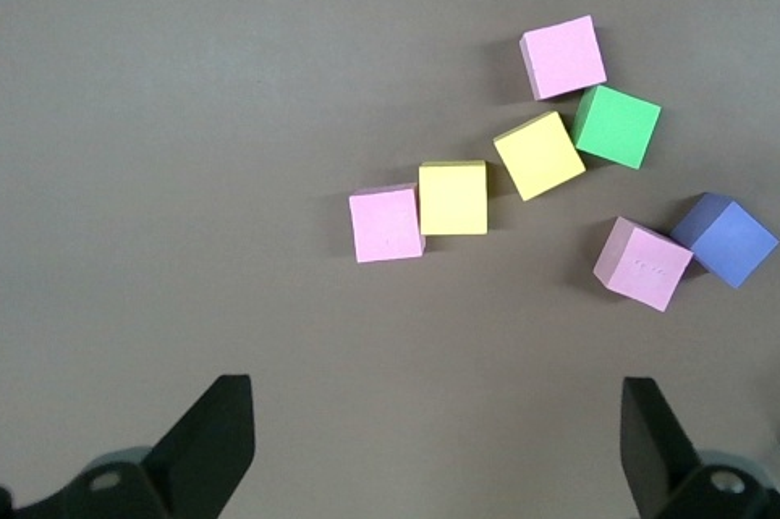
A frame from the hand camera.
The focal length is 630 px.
Question: If a robot told to pick up whichever of the pink foam cube at (x=385, y=227) or the pink block at (x=562, y=52) is on the right grabbed the wrong one, which did it grab?
Answer: The pink foam cube.

Question: Suppose the image is mirrored across its vertical midline. Is the green block at (x=617, y=122) then right or left of centre?
Answer: Left.

Question: Sweeping the gripper from the image's left edge toward its right edge, which object does it meet first, the pink foam cube at (x=385, y=227) or the yellow cube at (x=538, y=152)?
Answer: The pink foam cube.

